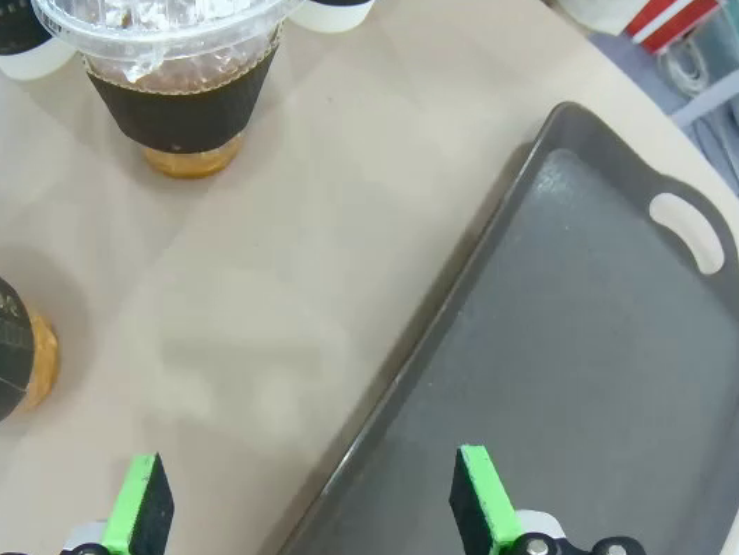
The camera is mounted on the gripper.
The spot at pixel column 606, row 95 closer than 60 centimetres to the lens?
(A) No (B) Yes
(B) Yes
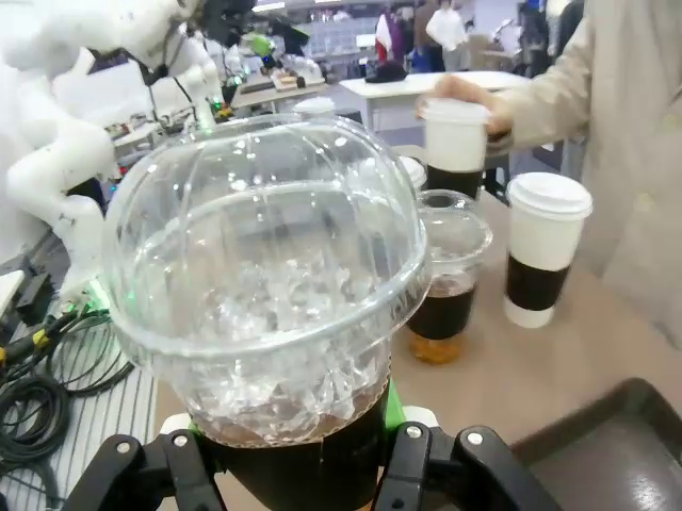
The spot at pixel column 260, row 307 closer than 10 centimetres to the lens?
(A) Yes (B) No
(A) Yes
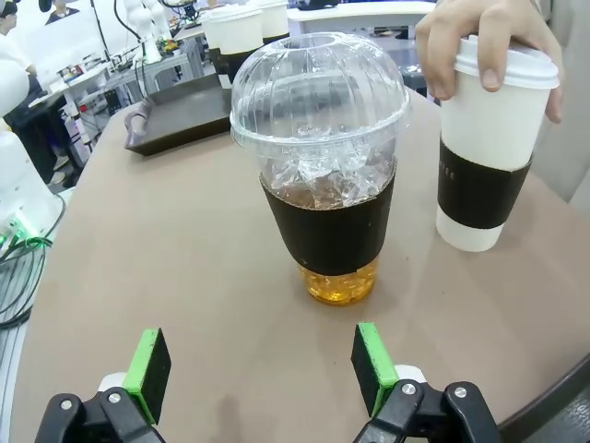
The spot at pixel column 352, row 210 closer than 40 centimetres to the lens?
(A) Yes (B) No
(A) Yes
